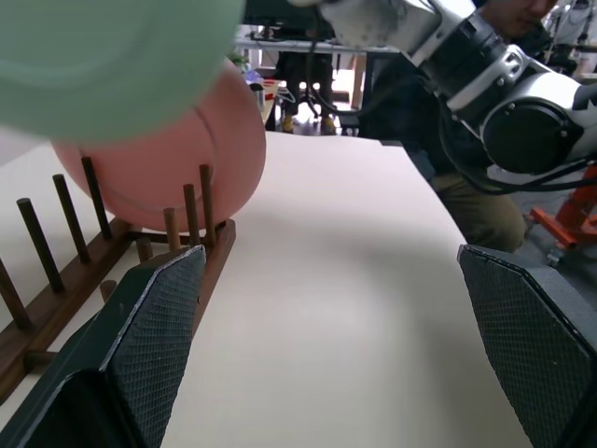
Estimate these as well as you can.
Camera distance of the surface at column 157, row 352?
about 7.1 centimetres
Camera distance of the surface at column 504, row 337?
about 8.0 centimetres
Camera distance of the surface at column 90, row 292?
about 29.7 centimetres
Camera distance of the surface at column 555, row 165?
about 27.6 centimetres
Camera distance of the surface at column 16, row 396?
about 22.0 centimetres
Camera distance of the surface at column 535, row 273?
about 7.4 centimetres
